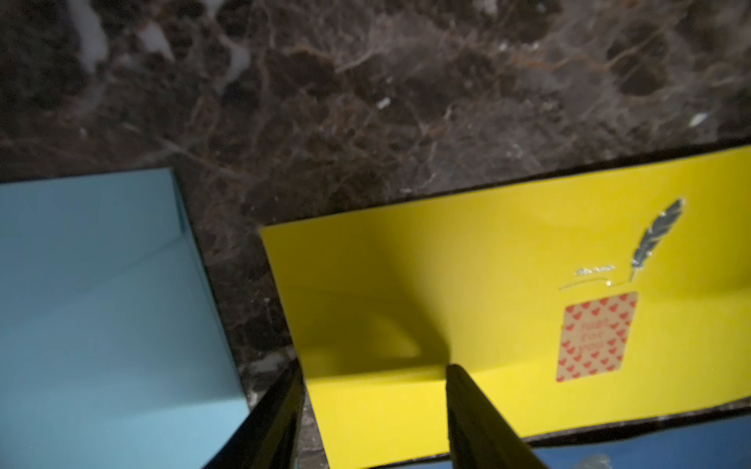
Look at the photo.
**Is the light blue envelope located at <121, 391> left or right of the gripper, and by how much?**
Looks like 0.083 m left.

